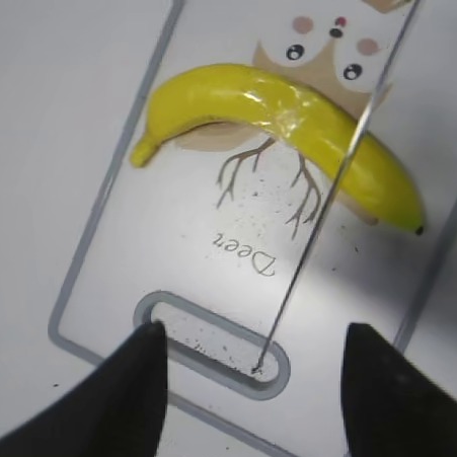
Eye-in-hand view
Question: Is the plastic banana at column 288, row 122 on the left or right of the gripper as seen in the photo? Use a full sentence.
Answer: For alignment with the plastic banana at column 288, row 122, the direction of travel is right.

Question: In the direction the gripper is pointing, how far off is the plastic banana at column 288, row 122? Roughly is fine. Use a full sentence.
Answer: The approach depth from the fingertips to the plastic banana at column 288, row 122 is about 0.18 metres.

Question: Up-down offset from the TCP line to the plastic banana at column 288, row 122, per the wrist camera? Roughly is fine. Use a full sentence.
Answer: To bring the jaws onto the plastic banana at column 288, row 122 vertically in the wrist view, the gripper should travel 0.03 metres up.

